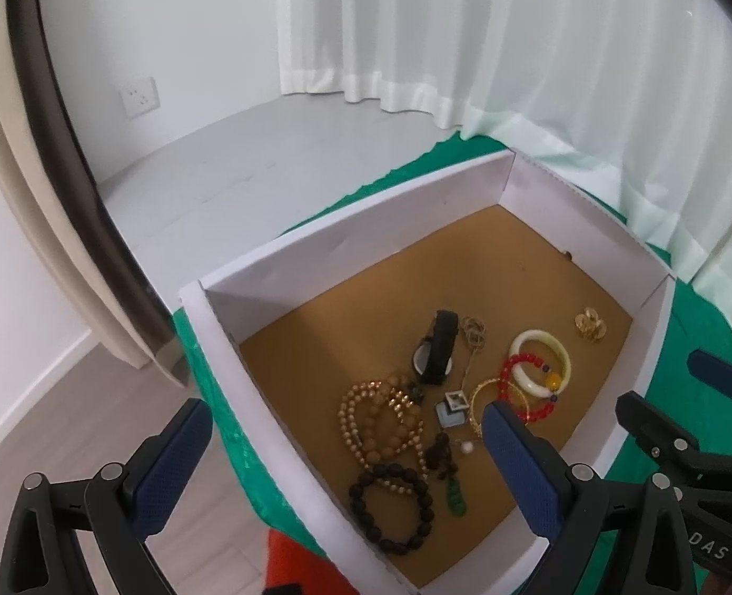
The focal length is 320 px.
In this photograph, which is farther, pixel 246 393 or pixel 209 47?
pixel 209 47

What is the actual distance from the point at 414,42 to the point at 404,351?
71.8 cm

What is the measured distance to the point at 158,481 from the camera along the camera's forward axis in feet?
0.20

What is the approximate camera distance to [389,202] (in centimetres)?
32.2

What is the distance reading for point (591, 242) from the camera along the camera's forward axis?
1.225 feet

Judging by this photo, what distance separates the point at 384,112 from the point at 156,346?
3.035 ft

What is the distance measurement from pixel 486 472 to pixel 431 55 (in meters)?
0.81

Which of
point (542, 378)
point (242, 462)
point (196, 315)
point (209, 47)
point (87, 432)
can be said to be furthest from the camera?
point (87, 432)

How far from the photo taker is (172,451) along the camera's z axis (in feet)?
0.24

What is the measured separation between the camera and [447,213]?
41.0 cm

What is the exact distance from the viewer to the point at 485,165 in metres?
0.39

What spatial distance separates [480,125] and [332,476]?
0.71m

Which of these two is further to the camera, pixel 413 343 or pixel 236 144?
pixel 236 144

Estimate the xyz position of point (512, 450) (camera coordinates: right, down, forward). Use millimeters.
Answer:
(47, 47, 86)

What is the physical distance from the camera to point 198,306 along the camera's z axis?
8.67 inches

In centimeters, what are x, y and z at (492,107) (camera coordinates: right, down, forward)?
(27.5, -40.4, 57.1)

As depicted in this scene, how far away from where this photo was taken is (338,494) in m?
0.23

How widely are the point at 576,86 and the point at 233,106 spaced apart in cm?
85.7

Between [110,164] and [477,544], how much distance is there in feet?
3.22

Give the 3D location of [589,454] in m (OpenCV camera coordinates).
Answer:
(0.171, 0.115, 0.181)

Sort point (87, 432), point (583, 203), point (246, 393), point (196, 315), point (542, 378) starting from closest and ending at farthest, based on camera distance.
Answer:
point (246, 393) → point (196, 315) → point (542, 378) → point (583, 203) → point (87, 432)

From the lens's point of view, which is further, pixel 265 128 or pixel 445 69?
pixel 265 128

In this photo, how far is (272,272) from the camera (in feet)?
0.93
